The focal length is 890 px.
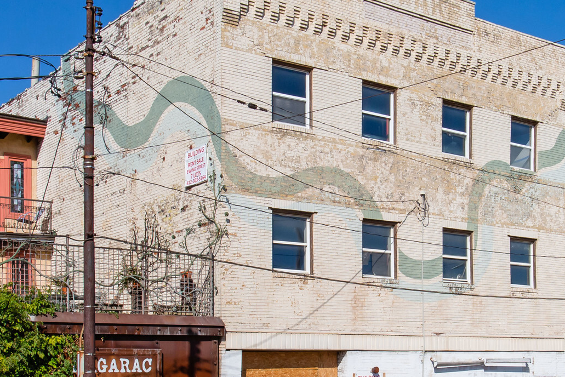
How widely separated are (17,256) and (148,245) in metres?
2.77

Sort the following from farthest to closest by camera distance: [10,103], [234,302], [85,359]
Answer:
[10,103], [234,302], [85,359]

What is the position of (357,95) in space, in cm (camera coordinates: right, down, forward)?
(170, -213, 2041)

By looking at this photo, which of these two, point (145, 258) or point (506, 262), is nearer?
point (145, 258)

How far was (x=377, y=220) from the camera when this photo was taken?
20.5 meters

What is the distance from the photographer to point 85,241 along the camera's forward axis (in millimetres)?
12724

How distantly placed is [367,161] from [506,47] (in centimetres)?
623

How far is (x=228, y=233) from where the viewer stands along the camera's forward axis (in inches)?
700

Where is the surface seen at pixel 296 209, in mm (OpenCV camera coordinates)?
(293, 454, 18940)

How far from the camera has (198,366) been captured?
55.2 feet

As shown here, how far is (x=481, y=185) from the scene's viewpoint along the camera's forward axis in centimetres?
2269

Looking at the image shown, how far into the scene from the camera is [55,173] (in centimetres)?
2423

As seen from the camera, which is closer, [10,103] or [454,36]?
[454,36]

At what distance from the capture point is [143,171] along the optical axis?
2066 centimetres

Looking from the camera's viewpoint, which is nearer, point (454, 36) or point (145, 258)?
point (145, 258)

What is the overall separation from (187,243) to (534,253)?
10.4 m

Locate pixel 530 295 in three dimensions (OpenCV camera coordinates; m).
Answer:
(6.60, 2.85, 23.51)

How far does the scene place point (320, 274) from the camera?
19152 millimetres

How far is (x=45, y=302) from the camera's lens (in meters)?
15.6

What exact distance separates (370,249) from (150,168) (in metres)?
5.39

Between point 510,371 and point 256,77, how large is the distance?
33.8 ft

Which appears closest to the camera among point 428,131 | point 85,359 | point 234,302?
point 85,359

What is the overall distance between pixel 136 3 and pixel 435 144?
8.07 metres
